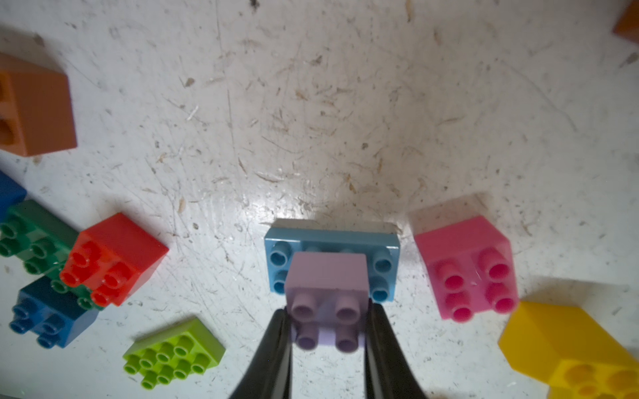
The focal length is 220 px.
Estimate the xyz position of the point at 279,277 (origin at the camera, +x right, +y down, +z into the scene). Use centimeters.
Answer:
(-2.1, 3.7, 10.8)

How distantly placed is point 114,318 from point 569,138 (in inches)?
10.46

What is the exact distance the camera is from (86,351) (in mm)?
164

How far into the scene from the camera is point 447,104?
9.2cm

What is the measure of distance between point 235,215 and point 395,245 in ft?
0.26

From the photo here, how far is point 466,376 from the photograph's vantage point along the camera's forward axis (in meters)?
0.14

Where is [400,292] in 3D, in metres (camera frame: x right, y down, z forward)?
(0.043, 0.051, 0.125)

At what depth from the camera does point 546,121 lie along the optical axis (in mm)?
89

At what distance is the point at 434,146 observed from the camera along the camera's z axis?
0.10 m

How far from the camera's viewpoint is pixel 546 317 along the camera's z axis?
10.5 centimetres

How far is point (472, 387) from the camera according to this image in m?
0.14

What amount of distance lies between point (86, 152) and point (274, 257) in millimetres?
105

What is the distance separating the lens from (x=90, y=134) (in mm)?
107

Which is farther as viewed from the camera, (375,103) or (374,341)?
(375,103)

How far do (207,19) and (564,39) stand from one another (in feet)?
0.43

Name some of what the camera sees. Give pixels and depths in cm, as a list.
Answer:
- matte lilac square brick (328, 276): 8.4 cm
